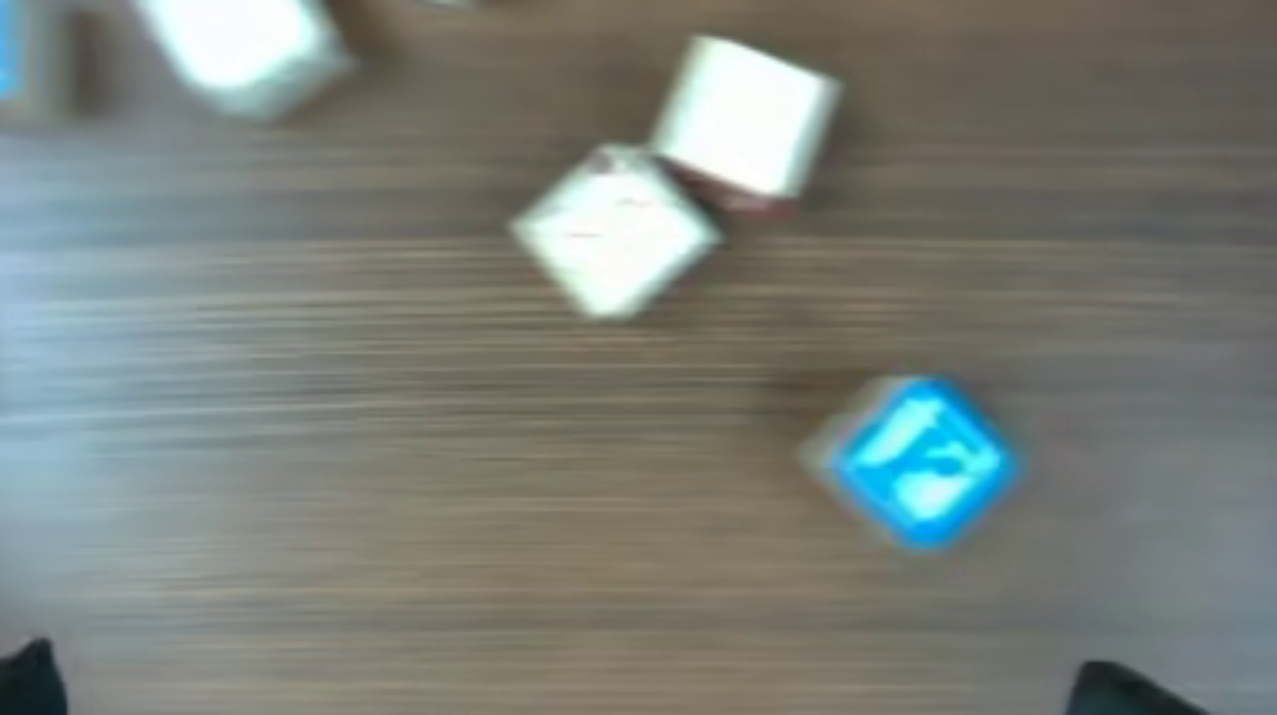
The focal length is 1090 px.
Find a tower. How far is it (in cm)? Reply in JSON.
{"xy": [924, 459], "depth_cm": 24.6}
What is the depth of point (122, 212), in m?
0.284
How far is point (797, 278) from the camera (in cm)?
27.9
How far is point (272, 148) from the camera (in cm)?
28.4
